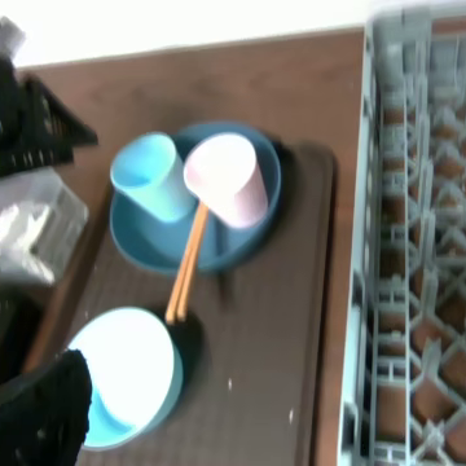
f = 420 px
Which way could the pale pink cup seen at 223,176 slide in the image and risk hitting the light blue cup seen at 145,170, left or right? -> left
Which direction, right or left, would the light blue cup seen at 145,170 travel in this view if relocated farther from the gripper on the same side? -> left
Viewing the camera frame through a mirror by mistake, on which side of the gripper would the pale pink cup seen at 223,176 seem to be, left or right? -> right
